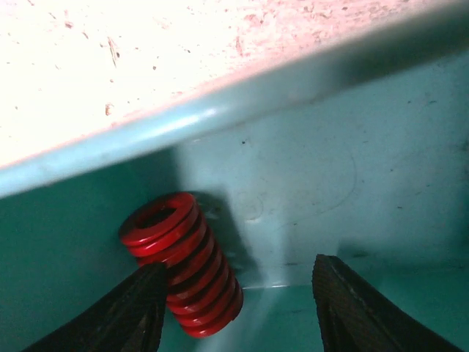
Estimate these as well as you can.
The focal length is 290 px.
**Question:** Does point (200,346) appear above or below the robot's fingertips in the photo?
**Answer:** Point (200,346) appears below the robot's fingertips in the photo.

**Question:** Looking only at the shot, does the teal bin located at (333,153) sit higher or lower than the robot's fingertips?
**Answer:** The teal bin located at (333,153) is higher in the shot.

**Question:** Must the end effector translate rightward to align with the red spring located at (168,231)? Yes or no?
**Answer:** No

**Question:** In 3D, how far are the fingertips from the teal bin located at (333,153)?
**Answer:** The fingertips are 0.051m from the teal bin.

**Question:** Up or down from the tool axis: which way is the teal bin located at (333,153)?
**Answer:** The gripper should go up.

